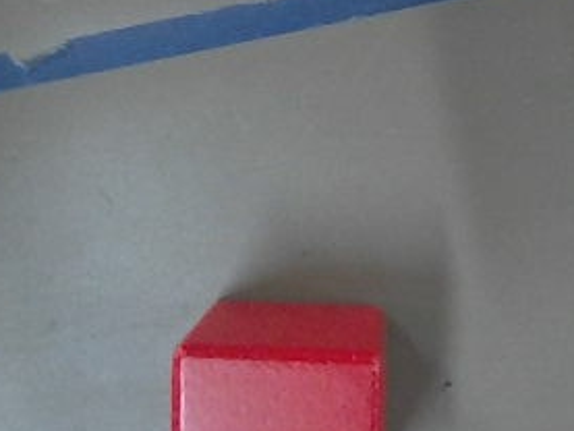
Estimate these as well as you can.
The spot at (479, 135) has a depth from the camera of 26 cm.
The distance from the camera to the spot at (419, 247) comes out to 26 cm.
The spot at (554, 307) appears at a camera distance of 26 cm.
